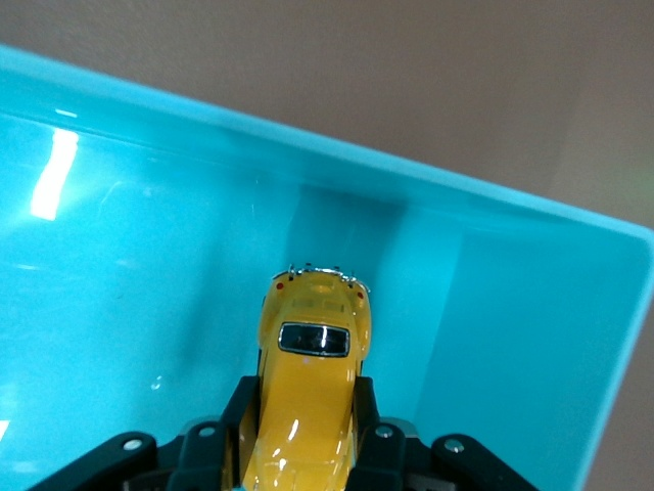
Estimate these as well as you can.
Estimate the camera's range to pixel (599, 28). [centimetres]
24.4 centimetres

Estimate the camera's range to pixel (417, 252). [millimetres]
224 millimetres

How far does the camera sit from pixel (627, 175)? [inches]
10.9 inches

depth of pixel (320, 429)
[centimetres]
14.0 centimetres

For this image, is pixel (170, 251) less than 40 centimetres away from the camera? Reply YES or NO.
YES

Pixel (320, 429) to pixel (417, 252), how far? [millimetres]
117 millimetres

